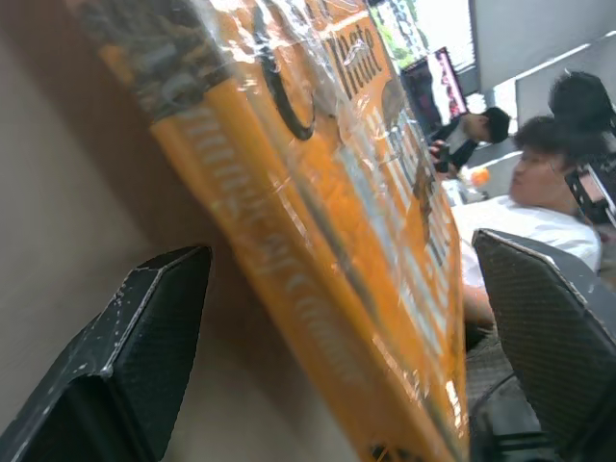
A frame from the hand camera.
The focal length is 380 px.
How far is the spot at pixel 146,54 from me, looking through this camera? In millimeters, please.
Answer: 70 millimeters.
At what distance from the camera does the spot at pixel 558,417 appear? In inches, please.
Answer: 2.7 inches.
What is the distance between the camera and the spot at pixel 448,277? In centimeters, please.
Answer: 16.1 centimeters.
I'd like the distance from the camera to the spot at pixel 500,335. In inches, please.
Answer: 3.5 inches.
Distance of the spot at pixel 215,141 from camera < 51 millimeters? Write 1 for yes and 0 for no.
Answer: 0
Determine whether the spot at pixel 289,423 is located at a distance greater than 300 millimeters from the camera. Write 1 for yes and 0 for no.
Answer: 0
